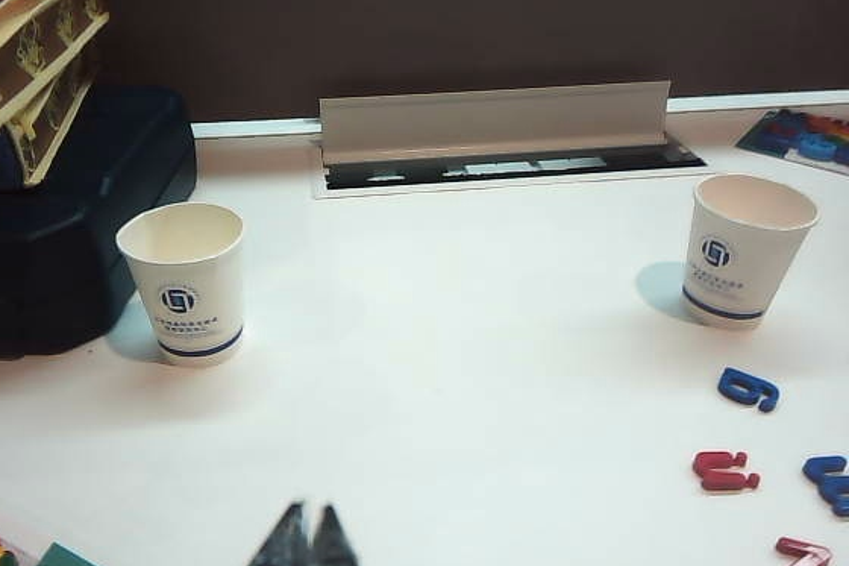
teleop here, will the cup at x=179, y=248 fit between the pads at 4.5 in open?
yes

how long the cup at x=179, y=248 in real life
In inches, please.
roughly 4.0 in

